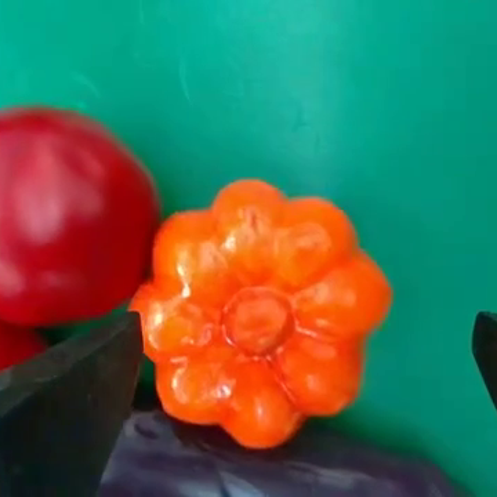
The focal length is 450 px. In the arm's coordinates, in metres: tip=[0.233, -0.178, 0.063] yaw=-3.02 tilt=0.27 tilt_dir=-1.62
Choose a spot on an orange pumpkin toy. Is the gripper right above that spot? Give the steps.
Orange pumpkin toy: at (261, 304)
Spot straight below the gripper: (301, 310)
Offset right in the image ≈ -0.012 m
Offset up in the image ≈ 0.002 m
Image right, in the arm's axes = (cos(yaw), sin(yaw)) = (cos(-3.02), sin(-3.02)) = (-0.993, -0.121)
Image up, in the arm's axes = (-sin(yaw), cos(yaw)) = (0.121, -0.993)
Move = offset right × image right + offset up × image up = -0.012 × (-0.993, -0.121) + 0.002 × (0.121, -0.993) = (0.012, -0.001) m
New position = tip + move = (0.233, -0.178) + (0.012, -0.001) = (0.245, -0.179) m
Length of the move = √(0.012² + (-0.001)²) = 0.012 m
Lined up (within 0.02 m)? 0.012 < 0.02, so yes
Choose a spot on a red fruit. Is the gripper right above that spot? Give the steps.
Red fruit: at (37, 209)
Spot straight below the gripper: (301, 310)
Offset right in the image ≈ -0.073 m
Offset up in the image ≈ 0.030 m
Image right, in the arm's axes = (cos(yaw), sin(yaw)) = (cos(-3.02), sin(-3.02)) = (-0.993, -0.121)
Image up, in the arm's axes = (-sin(yaw), cos(yaw)) = (0.121, -0.993)
Move = offset right × image right + offset up × image up = -0.073 × (-0.993, -0.121) + 0.030 × (0.121, -0.993) = (0.076, -0.021) m
New position = tip + move = (0.233, -0.178) + (0.076, -0.021) = (0.309, -0.199) m
Length of the move = √(0.076² + (-0.021)²) = 0.079 m
Lined up (within 0.02 m)? 0.079 ≥ 0.02, so no
